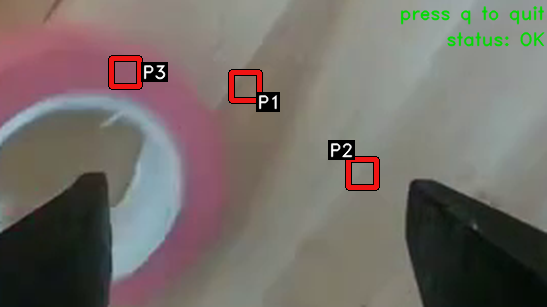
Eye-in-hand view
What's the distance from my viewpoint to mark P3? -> 13.8cm
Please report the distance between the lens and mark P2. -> 18.2cm
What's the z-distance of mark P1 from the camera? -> 15.7cm
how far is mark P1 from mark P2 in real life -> 4.5cm
